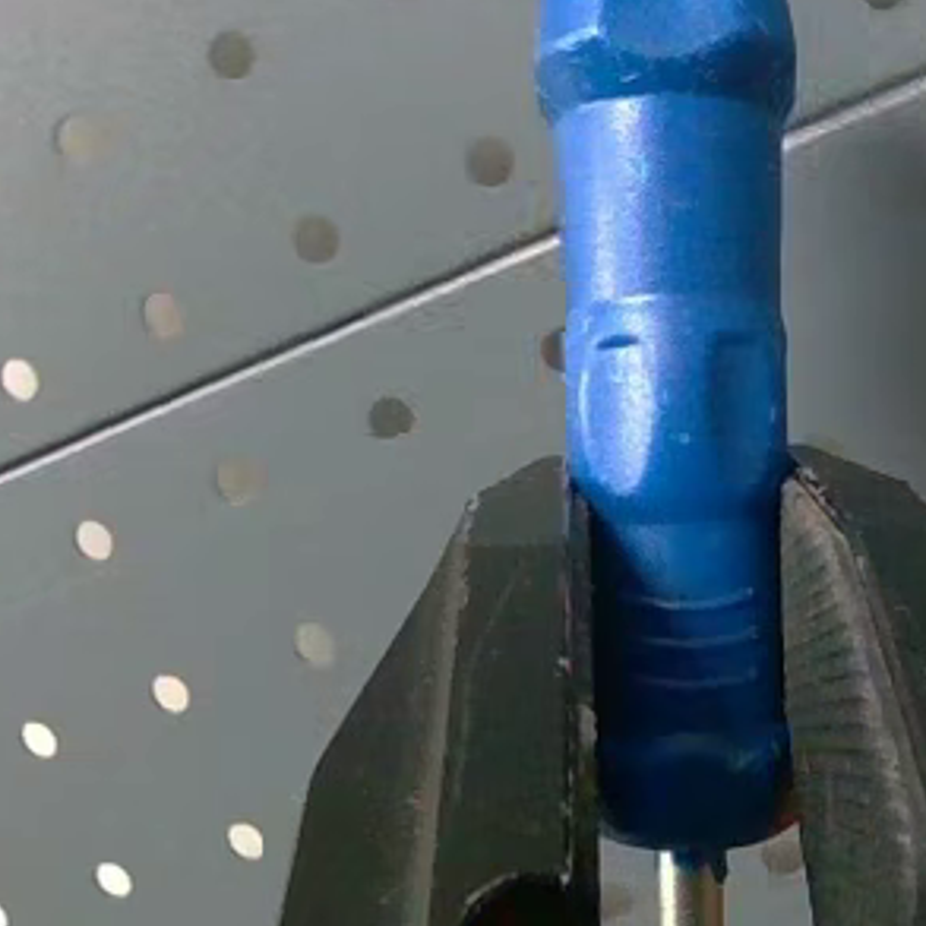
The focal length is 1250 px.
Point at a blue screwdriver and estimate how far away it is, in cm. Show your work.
Position in the image: (668, 257)
Edge pixels: (570, 421), (785, 421)
Size in the image = 785 - 570 = 215 px
Real size ≈ 1.6 cm
Depth = focal length × real size / size in the image = 1250 × 1.6 / 215 = 9.3 cm
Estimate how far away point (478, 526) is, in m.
0.086
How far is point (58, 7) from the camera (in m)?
0.165
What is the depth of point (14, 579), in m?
0.185
